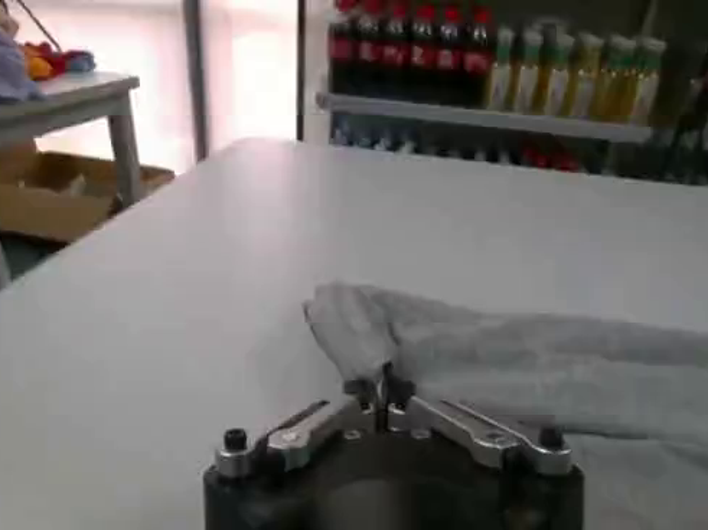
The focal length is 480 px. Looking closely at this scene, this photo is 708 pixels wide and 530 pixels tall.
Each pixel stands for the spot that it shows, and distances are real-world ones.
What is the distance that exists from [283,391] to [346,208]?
240 millimetres

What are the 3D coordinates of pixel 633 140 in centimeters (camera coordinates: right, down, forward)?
(73.3, -32.7, 125.1)

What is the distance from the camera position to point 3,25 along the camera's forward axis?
2.955 feet

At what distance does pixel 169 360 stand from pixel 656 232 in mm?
427

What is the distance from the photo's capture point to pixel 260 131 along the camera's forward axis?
6.671 feet

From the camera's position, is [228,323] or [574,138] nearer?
[228,323]

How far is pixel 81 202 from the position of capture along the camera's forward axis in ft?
5.976

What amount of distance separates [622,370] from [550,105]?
3.863ft

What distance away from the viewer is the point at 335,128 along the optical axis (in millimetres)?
1638

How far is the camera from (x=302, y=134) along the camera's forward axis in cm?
131.9

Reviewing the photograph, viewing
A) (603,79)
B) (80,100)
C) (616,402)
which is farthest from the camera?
(603,79)

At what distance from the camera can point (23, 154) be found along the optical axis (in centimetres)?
207.5

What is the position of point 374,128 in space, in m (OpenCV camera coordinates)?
(0.065, -0.444, 1.560)

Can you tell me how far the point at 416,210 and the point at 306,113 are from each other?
3.074ft

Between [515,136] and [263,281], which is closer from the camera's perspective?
[263,281]

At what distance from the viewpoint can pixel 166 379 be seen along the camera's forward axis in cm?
23.1

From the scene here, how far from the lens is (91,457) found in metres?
0.189
